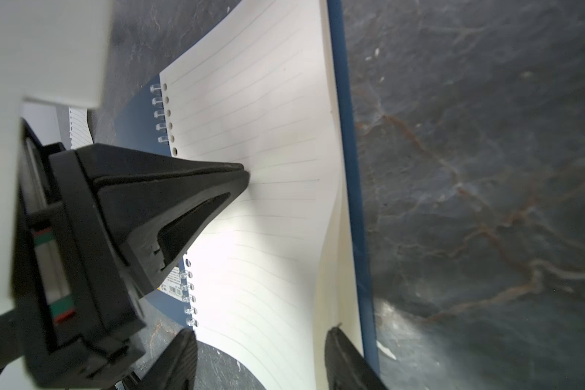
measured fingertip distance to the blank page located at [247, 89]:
12.0 cm
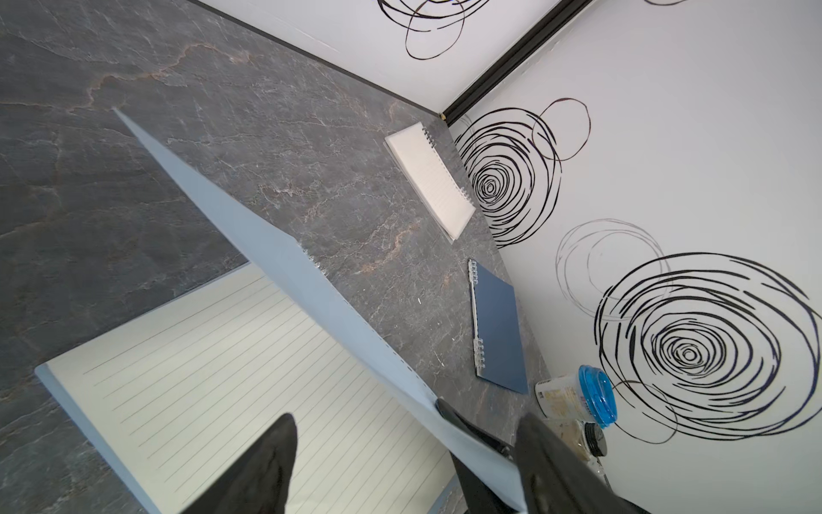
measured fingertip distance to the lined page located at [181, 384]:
19.9 cm
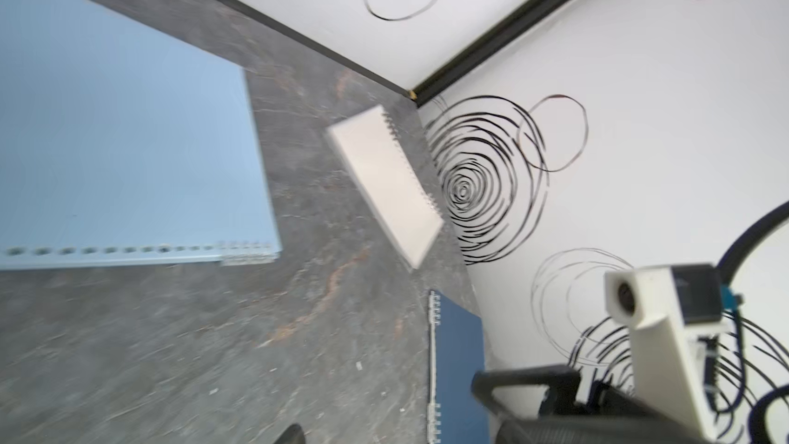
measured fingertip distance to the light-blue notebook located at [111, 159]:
25.8 cm
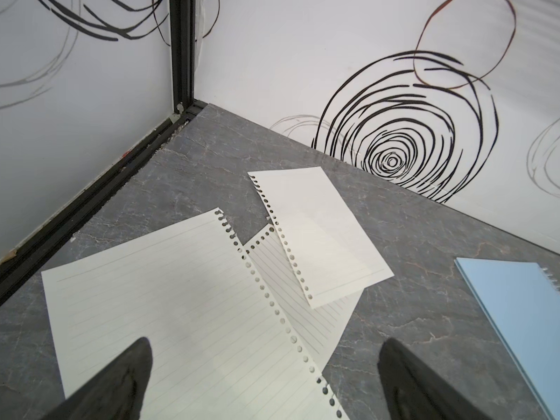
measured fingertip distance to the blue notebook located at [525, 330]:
43.0 cm
